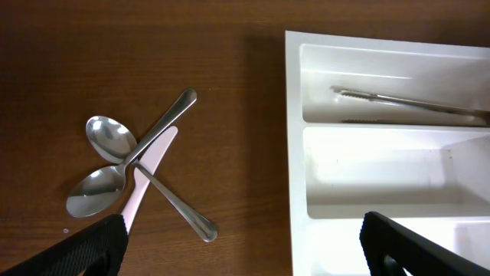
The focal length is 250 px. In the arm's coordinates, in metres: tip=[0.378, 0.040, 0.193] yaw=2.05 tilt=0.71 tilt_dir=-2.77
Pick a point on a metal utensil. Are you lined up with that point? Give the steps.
Metal utensil: pixel (96, 192)
Going straight down, the gripper lands at: (228, 210)
Error right in the image ≈ -0.143 m
Error up in the image ≈ 0.017 m
Image right, in the arm's axes = (cos(yaw), sin(yaw)) = (cos(2.05), sin(2.05)) = (-0.461, 0.887)
Image up, in the arm's axes = (-sin(yaw), cos(yaw)) = (-0.887, -0.461)
Move = error right × image right + error up × image up = -0.143 × (-0.461, 0.887) + 0.017 × (-0.887, -0.461) = (0.051, -0.135) m
New position = tip + move = (0.378, 0.040) + (0.051, -0.135) = (0.429, -0.095) m
Distance to move = √(0.051² + (-0.135)²) = 0.144 m
Lined up (within 0.02 m)? 0.144 ≥ 0.02, so no
